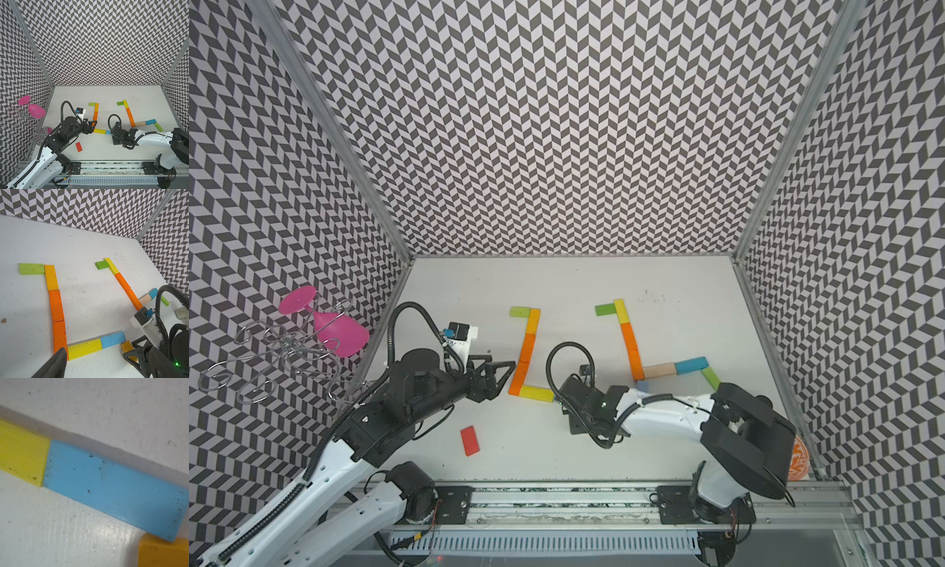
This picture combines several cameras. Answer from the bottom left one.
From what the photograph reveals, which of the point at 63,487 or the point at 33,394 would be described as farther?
the point at 33,394

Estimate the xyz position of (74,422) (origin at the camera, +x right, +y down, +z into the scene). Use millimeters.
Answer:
(-10, -28, 109)

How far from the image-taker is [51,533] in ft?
0.396

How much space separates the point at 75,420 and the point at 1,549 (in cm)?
10.8

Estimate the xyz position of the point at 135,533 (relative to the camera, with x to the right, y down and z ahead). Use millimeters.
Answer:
(25, 36, 93)

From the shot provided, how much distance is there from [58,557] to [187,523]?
3.67 inches

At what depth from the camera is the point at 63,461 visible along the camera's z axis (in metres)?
0.099

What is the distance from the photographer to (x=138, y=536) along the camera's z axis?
0.301 ft

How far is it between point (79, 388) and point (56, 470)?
0.048 meters

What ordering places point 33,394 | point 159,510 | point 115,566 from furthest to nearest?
point 33,394 > point 115,566 > point 159,510

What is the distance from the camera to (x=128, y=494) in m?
0.082

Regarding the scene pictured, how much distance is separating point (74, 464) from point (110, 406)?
0.038m

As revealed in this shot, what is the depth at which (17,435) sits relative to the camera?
0.112 m

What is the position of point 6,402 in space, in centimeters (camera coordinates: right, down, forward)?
(-5.3, -4.1, 13.1)

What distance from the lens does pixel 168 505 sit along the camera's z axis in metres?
0.071

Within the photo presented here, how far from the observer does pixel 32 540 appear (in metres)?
0.128

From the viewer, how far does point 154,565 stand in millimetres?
73

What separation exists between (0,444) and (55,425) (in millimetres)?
32

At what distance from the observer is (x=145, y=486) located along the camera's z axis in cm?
7.7

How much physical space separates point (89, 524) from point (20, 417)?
0.080 metres

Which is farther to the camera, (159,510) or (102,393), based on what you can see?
(102,393)

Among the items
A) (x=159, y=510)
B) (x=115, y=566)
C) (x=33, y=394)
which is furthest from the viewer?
(x=33, y=394)

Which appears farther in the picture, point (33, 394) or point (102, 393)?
point (33, 394)
